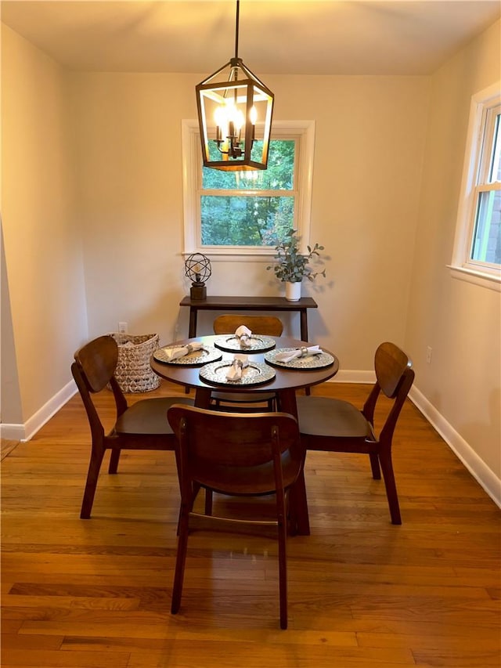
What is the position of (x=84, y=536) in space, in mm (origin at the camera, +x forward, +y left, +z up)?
(1929, 734, -896)

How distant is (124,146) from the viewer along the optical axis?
343 cm

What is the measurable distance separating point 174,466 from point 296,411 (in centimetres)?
94

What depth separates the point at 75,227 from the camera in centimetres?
348

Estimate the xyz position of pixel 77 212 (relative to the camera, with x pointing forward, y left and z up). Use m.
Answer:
(3.49, 1.39, 0.97)

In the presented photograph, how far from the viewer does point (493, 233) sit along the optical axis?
2545mm

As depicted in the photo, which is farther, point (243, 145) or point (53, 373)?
point (53, 373)

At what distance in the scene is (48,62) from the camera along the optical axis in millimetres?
2947

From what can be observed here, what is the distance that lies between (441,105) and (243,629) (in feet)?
11.1

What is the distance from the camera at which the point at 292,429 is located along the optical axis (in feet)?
4.57

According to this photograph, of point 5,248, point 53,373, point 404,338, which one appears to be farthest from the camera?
point 404,338

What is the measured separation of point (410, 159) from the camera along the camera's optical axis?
3396mm

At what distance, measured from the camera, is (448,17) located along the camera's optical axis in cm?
231

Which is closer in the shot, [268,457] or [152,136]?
[268,457]

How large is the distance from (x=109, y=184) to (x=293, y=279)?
1666mm

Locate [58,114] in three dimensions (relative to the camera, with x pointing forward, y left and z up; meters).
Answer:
(3.14, 1.39, 1.58)

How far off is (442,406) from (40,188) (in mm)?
3059

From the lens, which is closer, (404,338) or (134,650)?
(134,650)

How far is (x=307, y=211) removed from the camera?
3506mm

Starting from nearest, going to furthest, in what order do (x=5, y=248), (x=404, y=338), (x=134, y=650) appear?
1. (x=134, y=650)
2. (x=5, y=248)
3. (x=404, y=338)

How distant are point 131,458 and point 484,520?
1.90m

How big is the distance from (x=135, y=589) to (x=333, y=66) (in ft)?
11.1

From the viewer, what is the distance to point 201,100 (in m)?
1.76
